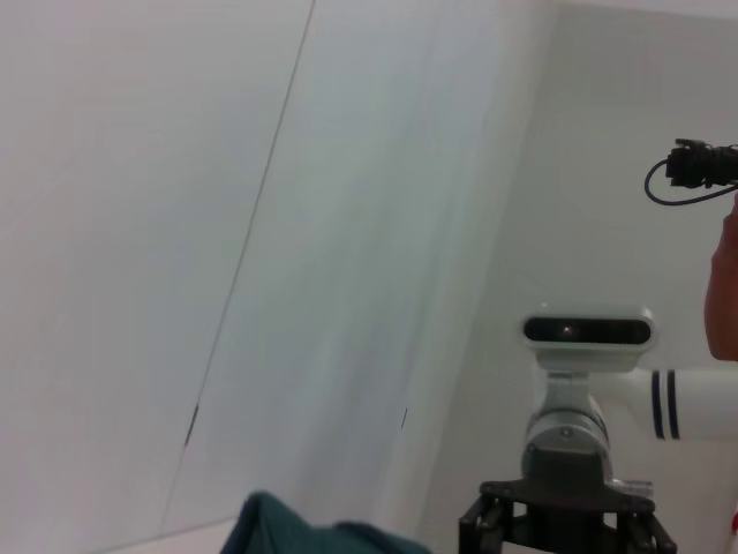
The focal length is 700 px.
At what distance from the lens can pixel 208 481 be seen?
787mm

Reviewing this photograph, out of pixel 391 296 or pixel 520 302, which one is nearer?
pixel 391 296

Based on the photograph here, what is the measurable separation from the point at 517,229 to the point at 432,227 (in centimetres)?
46.0

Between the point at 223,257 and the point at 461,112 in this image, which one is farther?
the point at 461,112

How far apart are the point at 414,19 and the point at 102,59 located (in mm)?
575

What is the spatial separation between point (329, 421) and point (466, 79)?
64.0 centimetres

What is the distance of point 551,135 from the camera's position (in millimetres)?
1662

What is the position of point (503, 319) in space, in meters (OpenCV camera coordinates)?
(0.324, 0.089, 1.605)

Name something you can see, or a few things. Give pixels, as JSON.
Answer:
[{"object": "bag", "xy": [290, 534]}]

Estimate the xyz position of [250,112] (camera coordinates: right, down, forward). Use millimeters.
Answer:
(-111, -168, 704)

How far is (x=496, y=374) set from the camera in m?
1.58

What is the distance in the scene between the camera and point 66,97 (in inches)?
20.10

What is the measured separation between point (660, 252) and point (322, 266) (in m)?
0.97

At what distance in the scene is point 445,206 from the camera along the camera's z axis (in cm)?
128.0

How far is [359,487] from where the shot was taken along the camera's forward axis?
1.20 m

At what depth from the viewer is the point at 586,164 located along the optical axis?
5.362 ft

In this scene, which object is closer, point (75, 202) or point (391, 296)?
point (75, 202)

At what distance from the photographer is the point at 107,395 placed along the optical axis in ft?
2.01
